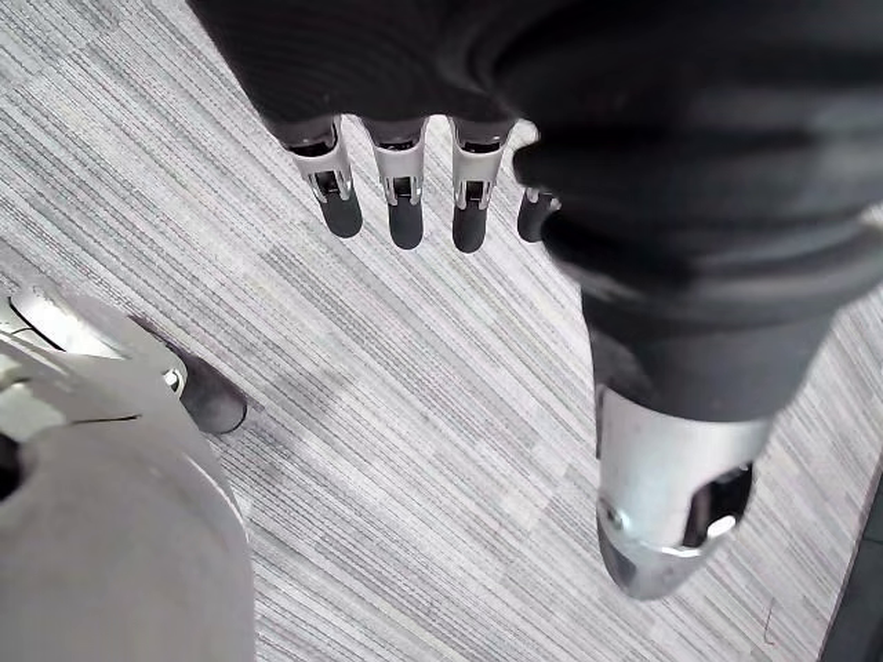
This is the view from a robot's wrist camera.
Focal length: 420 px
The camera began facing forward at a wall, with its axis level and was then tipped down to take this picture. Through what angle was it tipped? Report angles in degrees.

70

